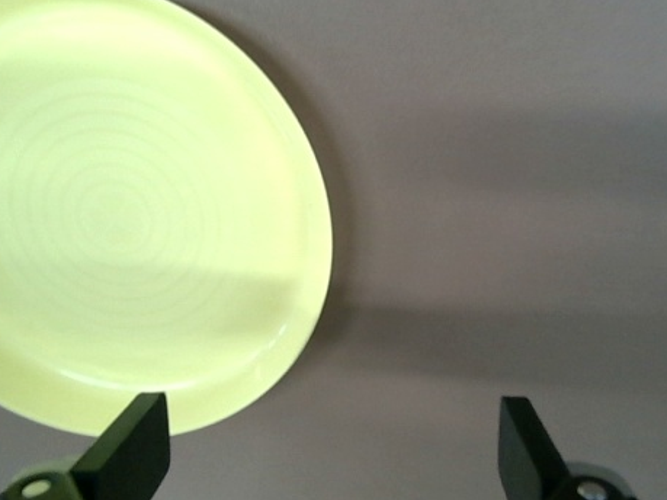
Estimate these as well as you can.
Prompt: Would a move to the left bring the gripper in line with the yellow plate at column 111, row 205?
Response: yes

Prompt: Is the yellow plate at column 111, row 205 still farther away than 4.1cm along the line the tool tip is pointing?
Response: yes

